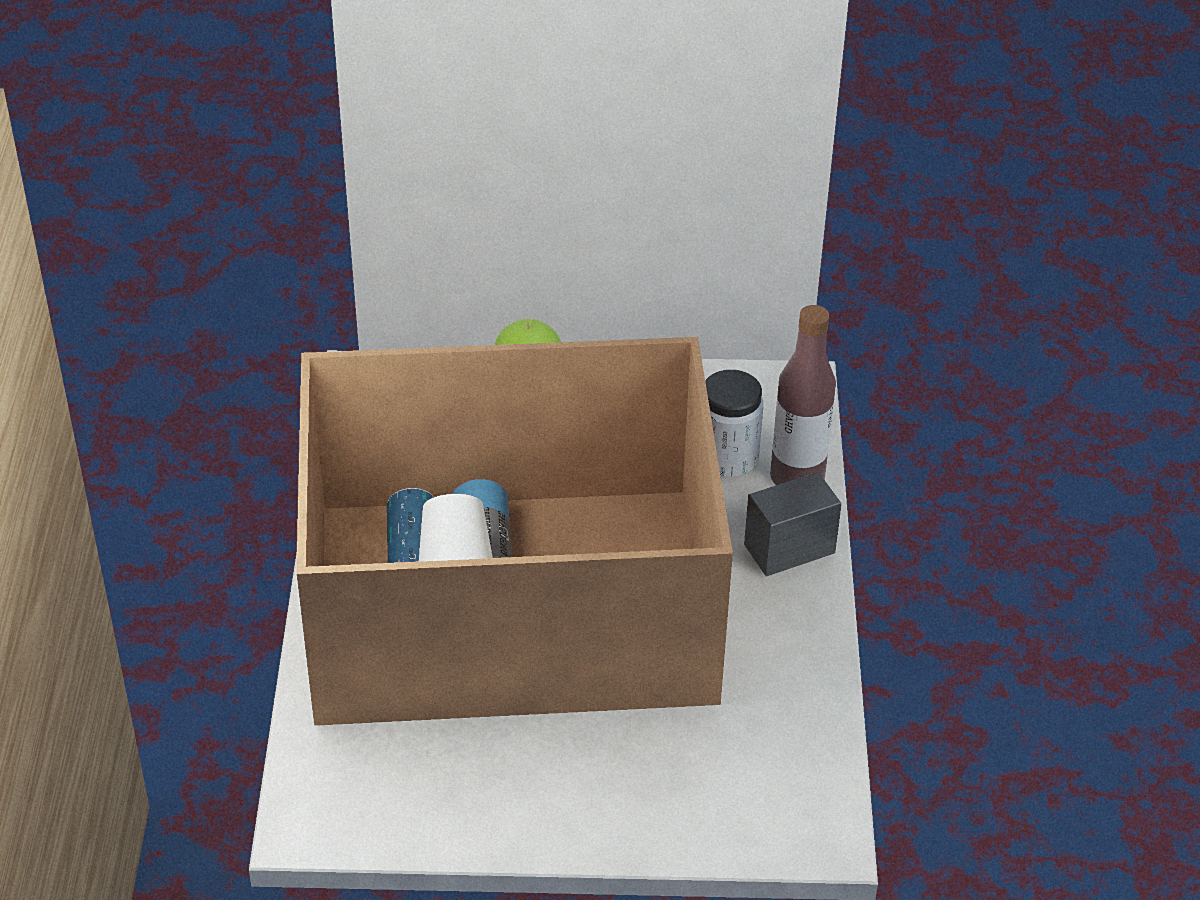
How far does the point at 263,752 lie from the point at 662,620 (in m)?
1.319

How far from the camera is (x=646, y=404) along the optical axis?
2394 mm

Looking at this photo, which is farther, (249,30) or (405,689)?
(249,30)

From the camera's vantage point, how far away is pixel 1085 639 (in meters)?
3.534

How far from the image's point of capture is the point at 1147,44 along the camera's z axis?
4664 millimetres

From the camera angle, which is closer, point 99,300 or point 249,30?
point 99,300

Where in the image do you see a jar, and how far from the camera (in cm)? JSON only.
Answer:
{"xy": [735, 419], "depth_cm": 244.9}

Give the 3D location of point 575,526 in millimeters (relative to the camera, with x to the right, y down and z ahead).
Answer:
(-26, 81, 2452)

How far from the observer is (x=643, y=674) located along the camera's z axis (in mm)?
2244

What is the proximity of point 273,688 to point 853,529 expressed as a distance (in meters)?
0.953

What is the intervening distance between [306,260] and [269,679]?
97.2 centimetres

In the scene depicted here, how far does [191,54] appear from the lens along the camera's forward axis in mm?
4593

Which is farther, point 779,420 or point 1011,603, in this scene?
point 1011,603

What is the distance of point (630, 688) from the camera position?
88.87 inches

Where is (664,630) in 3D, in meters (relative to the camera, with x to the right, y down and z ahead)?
(0.061, 0.172, 2.200)

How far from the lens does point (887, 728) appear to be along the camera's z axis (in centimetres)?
340.5

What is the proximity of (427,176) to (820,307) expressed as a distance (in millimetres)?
706

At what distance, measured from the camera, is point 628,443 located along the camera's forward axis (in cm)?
243.2
